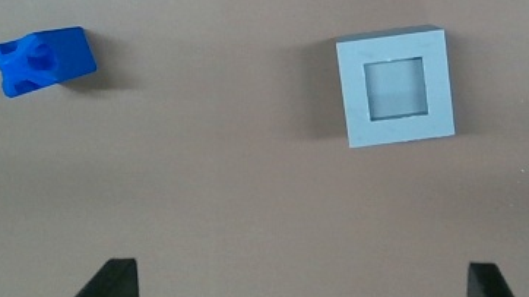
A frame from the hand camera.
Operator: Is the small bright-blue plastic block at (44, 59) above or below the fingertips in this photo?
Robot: The small bright-blue plastic block at (44, 59) appears above the fingertips in the photo.
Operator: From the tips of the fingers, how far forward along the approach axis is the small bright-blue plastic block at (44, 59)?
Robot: 32.2 cm from the fingertips.
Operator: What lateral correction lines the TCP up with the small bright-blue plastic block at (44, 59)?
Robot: My estimate is 24.9 cm to the left.
